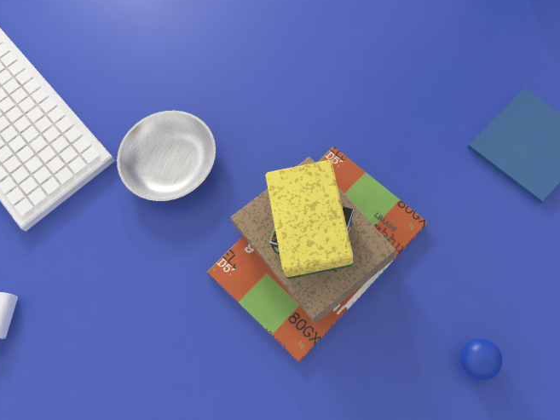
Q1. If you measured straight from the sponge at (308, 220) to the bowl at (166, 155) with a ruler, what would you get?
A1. 24.5 cm

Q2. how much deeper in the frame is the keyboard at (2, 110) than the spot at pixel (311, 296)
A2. The keyboard at (2, 110) is farther by 15.7 cm.

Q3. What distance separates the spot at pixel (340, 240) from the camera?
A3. 51.4 cm, roughly.

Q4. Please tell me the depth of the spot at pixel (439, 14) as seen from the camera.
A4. Around 72.6 cm.

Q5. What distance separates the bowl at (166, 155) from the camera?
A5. It's 69.4 cm away.

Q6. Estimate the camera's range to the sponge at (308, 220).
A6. 52.4 cm, roughly.

